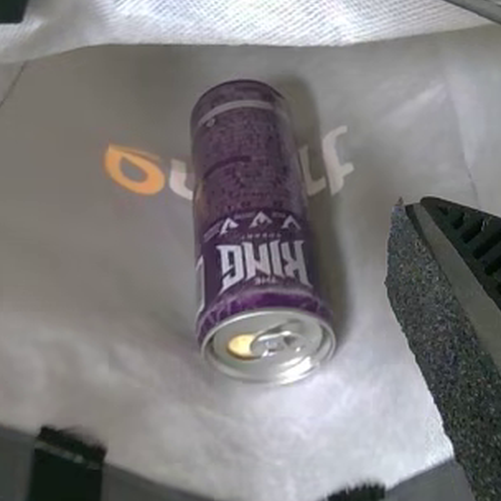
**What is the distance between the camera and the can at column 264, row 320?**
25.6 centimetres.

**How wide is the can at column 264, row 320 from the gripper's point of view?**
About 5.0 centimetres, judging by the image.

